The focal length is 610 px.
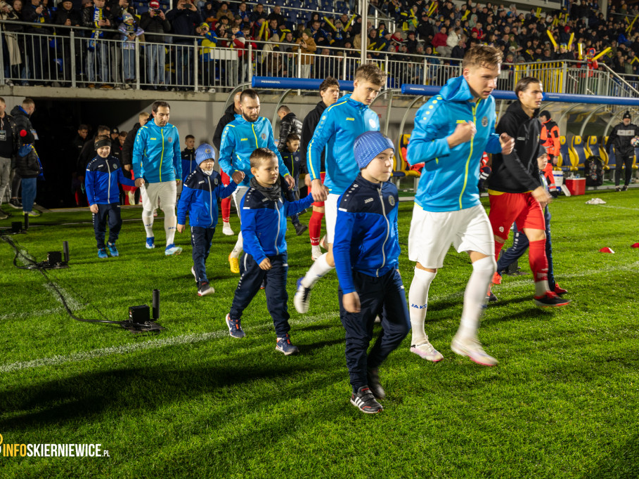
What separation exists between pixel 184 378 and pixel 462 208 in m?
2.21

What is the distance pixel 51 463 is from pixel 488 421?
2.32 m

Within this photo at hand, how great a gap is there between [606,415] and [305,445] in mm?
1744

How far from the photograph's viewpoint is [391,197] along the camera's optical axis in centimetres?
351

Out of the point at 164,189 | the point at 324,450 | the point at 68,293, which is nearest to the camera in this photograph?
the point at 324,450

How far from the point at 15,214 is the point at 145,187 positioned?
549cm

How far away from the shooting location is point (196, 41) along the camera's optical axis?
14321mm

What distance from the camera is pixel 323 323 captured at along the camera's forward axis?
522 cm

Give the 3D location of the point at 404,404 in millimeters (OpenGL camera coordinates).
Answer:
(507, -988, -3633)

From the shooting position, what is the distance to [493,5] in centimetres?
2840

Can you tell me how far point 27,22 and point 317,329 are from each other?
11.4 metres

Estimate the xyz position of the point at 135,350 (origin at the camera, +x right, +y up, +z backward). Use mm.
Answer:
(-1383, -831, -4578)

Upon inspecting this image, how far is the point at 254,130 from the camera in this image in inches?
270

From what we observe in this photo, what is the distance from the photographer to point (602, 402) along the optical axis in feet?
12.0

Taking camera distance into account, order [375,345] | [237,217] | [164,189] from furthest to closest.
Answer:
[237,217]
[164,189]
[375,345]

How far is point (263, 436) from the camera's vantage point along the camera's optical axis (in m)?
3.28

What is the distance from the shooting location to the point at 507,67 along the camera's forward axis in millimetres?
20919

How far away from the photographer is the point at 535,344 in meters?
4.64

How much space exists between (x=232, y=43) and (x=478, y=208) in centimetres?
1291

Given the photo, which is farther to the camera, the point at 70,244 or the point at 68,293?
the point at 70,244

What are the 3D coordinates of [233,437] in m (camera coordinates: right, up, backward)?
(-0.46, -1.06, -3.28)

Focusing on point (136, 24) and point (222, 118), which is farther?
point (136, 24)

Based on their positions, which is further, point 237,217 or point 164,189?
point 237,217
